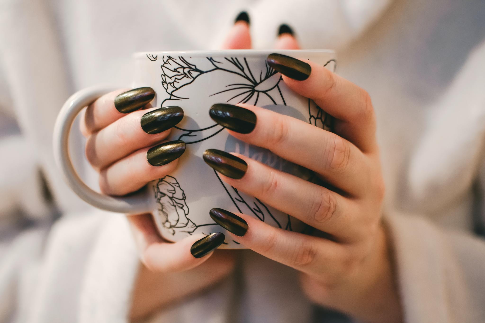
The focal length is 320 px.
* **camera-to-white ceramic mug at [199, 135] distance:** 0.12 metres
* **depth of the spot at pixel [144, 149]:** 0.14 metres
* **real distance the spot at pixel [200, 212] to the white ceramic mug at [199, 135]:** 0.03 metres
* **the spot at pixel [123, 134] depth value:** 0.14 metres
